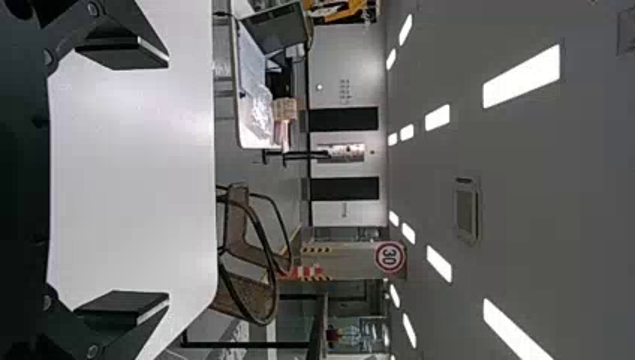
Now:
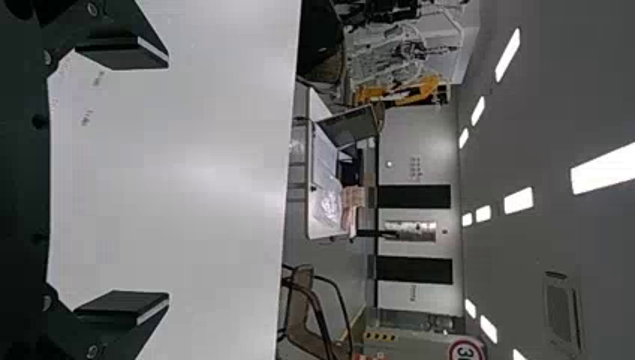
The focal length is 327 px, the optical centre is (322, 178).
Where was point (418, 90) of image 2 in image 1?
[347, 5]
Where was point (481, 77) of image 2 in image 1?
out of view
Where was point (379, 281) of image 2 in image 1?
[313, 202]
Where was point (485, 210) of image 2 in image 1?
[409, 129]
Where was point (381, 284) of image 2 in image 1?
[314, 204]
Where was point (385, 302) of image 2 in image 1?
[319, 220]
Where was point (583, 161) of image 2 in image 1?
[494, 75]
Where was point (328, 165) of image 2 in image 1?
[256, 72]
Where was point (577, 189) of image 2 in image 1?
[487, 103]
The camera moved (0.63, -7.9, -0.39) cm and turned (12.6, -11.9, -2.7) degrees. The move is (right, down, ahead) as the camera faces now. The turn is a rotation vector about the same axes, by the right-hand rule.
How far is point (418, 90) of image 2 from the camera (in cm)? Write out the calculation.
Same point in image 1: (347, 5)
Lens distortion: small
Corrected for the turn = (347, 5) rotated by (-12.6, 11.9, 2.7) degrees = (419, 87)
Disparity in y = 87 − 90 = -3 px, too small to triangulate
Depth by eye ≈ 628.8 cm
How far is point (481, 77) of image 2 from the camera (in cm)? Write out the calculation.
Same point in image 1: out of view, so can't triangulate
Depth by eye ≈ 707.2 cm
